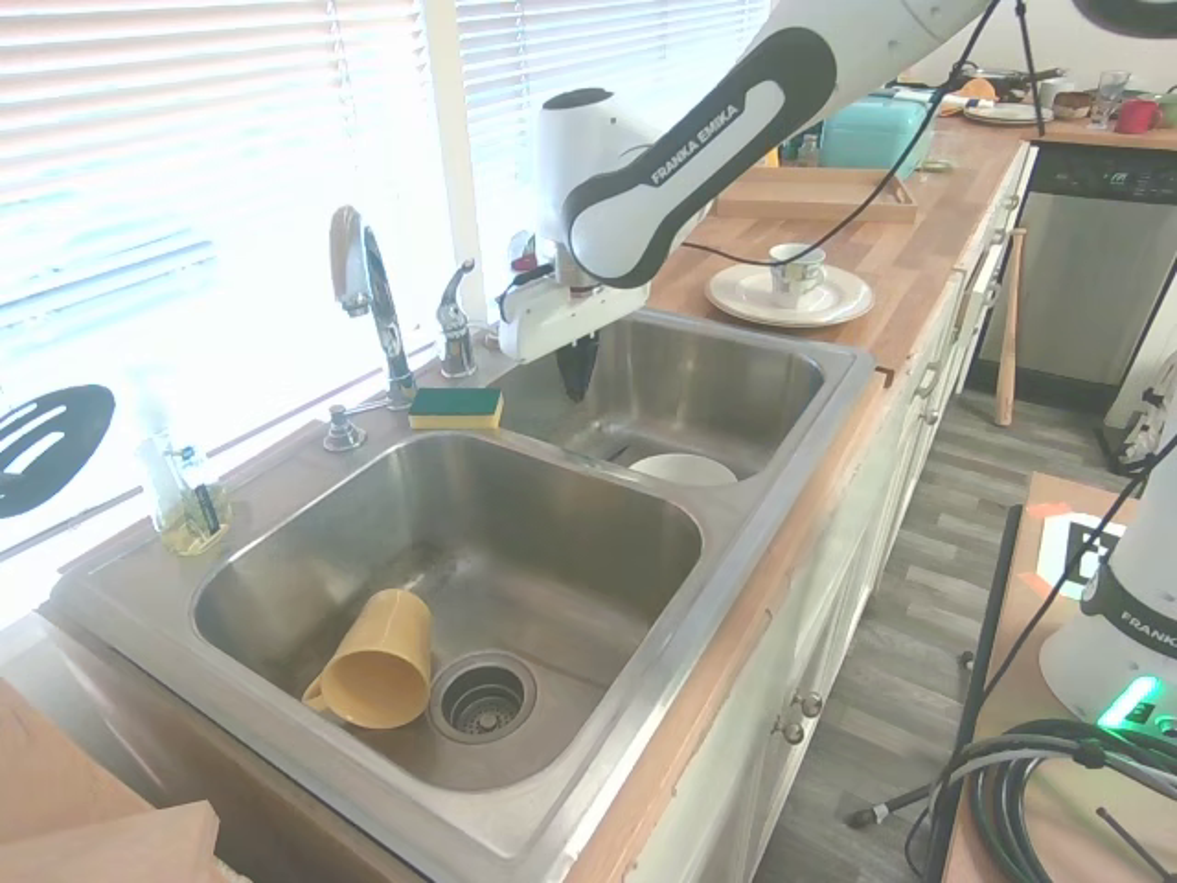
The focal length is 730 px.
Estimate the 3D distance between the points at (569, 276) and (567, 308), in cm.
4.7
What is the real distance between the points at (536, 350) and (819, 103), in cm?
37.4
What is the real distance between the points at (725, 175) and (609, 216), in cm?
9.8
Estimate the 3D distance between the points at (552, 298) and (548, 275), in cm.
2.5
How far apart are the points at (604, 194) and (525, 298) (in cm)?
17.7
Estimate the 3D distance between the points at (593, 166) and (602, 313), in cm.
18.6
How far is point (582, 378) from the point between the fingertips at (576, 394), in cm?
3.1
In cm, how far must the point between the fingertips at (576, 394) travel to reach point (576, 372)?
4.5
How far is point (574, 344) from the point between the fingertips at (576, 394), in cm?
8.5
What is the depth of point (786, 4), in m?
0.519
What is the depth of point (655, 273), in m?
0.623
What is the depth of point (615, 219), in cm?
59.3
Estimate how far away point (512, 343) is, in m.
0.762
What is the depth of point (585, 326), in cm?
81.8
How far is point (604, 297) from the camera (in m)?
0.815
